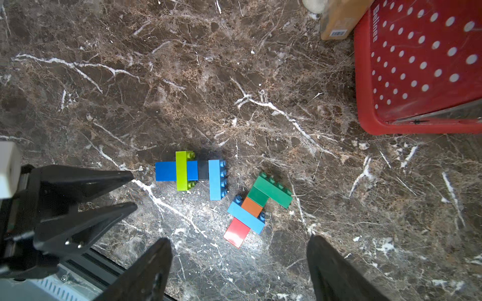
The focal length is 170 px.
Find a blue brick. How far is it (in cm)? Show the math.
Position in the image: (164, 167)
Edges: (155, 171), (176, 171)
Size in pixels = 176 - 155 = 21 px
True size: about 3.8 cm
Distance from the camera = focal length * true size / size in pixels = 170 * 3.8 / 21 = 30.8 cm
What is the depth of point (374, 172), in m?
0.28
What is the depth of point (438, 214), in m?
0.27
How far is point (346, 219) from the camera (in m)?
0.29
